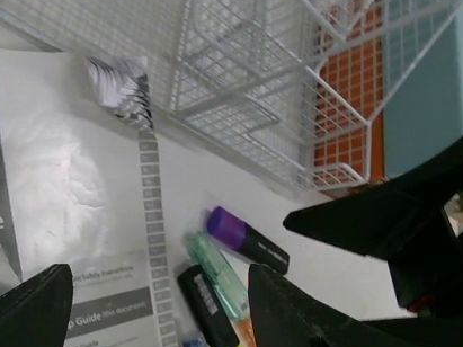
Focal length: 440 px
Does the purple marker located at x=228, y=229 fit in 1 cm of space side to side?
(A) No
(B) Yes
(A)
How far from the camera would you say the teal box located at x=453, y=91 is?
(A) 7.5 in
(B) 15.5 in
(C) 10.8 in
(B)
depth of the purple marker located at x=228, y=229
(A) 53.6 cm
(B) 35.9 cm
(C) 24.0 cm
(B)
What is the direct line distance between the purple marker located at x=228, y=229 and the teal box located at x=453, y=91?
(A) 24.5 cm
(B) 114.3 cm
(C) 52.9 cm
(A)
